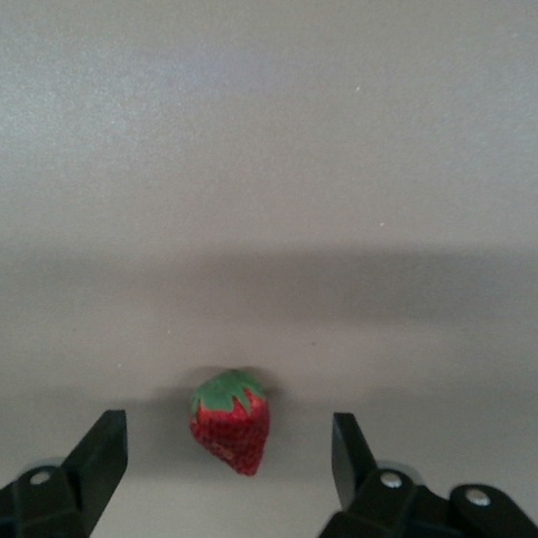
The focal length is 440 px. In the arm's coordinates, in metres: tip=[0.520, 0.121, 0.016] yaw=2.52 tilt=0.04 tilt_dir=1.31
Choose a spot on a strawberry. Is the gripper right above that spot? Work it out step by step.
Strawberry: at (230, 409)
Going straight down, the gripper lands at: (233, 428)
Gap right in the image ≈ -0.001 m
Gap up in the image ≈ 0.008 m
Image right, in the arm's axes = (cos(yaw), sin(yaw)) = (cos(2.52), sin(2.52)) = (-0.813, 0.582)
Image up, in the arm's axes = (-sin(yaw), cos(yaw)) = (-0.582, -0.813)
Move = gap right · image right + gap up · image up = -0.001 · (-0.813, 0.582) + 0.008 · (-0.582, -0.813) = (-0.004, -0.007) m
New position = tip + move = (0.520, 0.121) + (-0.004, -0.007) = (0.516, 0.114) m
Length of the move = √((-0.004)² + (-0.007)²) = 0.008 m
Lined up (within 0.02 m)? 0.008 < 0.02, so yes
